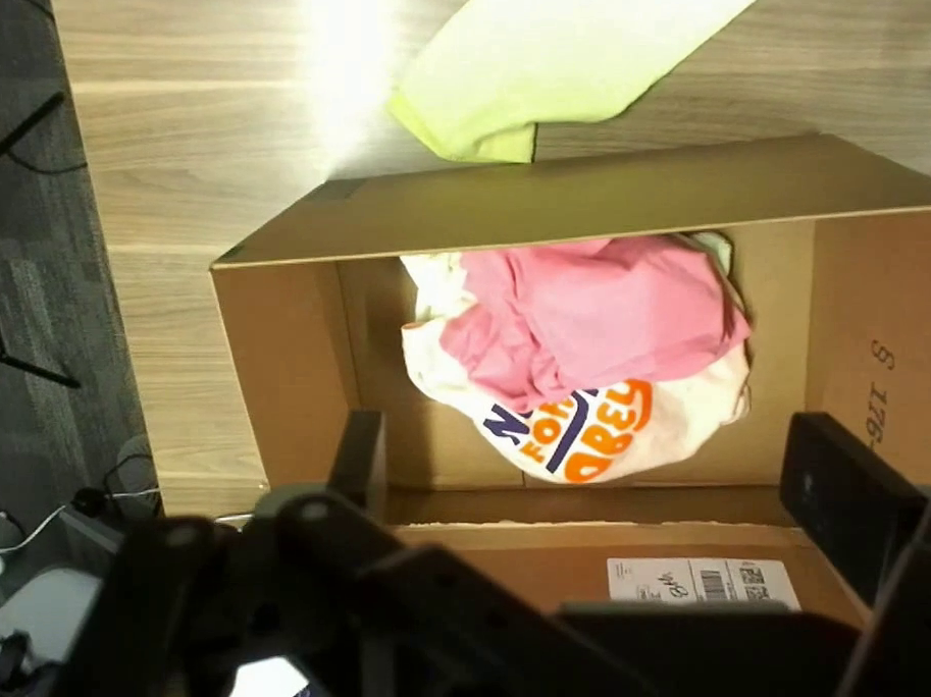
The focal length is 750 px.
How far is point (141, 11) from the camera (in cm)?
69.6
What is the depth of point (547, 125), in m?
0.682
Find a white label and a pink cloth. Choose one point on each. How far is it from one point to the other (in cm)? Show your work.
White label: pixel (671, 581), depth ≈ 65.5 cm
Pink cloth: pixel (608, 311), depth ≈ 64.4 cm
Offset in the image plane ≈ 24.4 cm
Depth offset = 65.5 − 64.4 = 1.1 cm
Straight-line distance = √(offset in the image plane² + depth offset²) = √(24.4² + 1.1²) = 24.4 cm
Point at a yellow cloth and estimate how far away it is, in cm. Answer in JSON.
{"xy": [571, 33], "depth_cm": 64.3}
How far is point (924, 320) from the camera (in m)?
0.478
